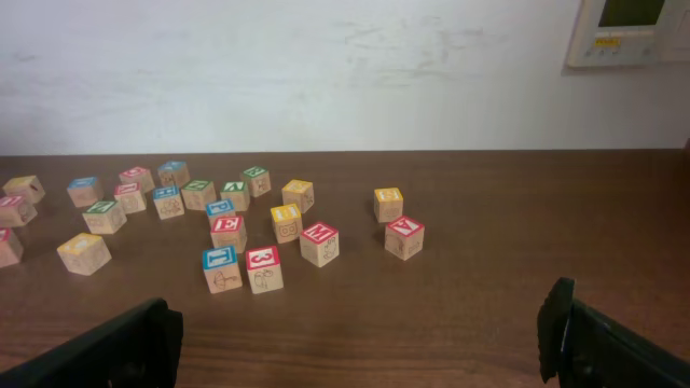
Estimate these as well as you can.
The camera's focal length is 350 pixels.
Would the point at (91, 277) be farther from the viewpoint than the point at (305, 141)? Answer: no
Would the point at (361, 260) be farther from the viewpoint than the point at (499, 192)? Answer: no
How far from the camera would you say the point at (182, 97) is? (in cm) Answer: 59.0 centimeters
What is the distance between the point at (182, 97) and the point at (361, 260), measured point to point? (in cm) Answer: 43.2 centimeters
What depth would a depth sensor at the camera report for the point at (464, 36)? (in cm) Answer: 52.9 centimeters
please estimate depth for the point at (532, 104)
(in cm) Answer: 58.0 centimeters
